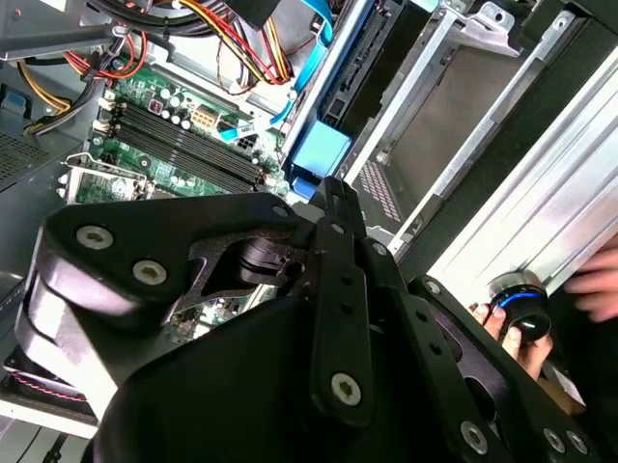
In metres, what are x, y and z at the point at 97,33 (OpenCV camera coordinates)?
(-0.147, -0.137, 0.263)

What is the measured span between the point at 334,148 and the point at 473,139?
0.226ft

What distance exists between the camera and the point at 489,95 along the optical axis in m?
0.219

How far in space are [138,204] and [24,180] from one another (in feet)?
0.851

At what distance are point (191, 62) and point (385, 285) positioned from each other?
0.946ft

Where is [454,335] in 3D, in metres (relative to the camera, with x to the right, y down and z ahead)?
(0.043, 0.031, 0.111)

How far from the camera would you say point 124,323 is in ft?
0.226

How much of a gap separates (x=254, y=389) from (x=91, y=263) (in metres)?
0.036

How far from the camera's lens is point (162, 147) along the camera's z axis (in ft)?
1.110

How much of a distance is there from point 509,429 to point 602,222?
40.9 centimetres

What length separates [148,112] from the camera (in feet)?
1.064

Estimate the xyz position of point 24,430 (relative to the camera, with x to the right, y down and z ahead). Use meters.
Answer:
(-1.087, 0.774, 1.452)

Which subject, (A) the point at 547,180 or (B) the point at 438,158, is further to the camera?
(A) the point at 547,180

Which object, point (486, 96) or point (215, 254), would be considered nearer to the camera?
point (215, 254)

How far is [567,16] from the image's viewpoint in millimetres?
161

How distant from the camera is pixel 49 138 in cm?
33.4

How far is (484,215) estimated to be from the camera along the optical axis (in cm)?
40.0

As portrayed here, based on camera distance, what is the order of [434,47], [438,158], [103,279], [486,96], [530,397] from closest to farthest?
[103,279]
[530,397]
[434,47]
[486,96]
[438,158]

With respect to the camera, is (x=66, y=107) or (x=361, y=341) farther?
(x=66, y=107)

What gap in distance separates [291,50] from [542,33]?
19.9 centimetres

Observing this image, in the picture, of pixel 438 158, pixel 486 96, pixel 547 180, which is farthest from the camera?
pixel 547 180

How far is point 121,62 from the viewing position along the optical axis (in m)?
0.306

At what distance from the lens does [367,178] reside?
0.964ft
